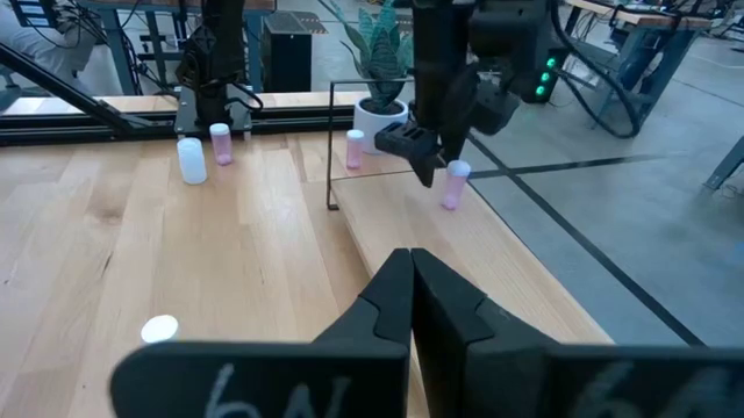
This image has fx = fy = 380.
**Question:** Please estimate how far the pink-topped bottle lies ahead of the gripper tips along its pointing axis. Answer in centimeters. Number only.
**Answer:** 36.2

**Question:** can u tell if the pink-topped bottle is left or right of gripper
**Answer:** right

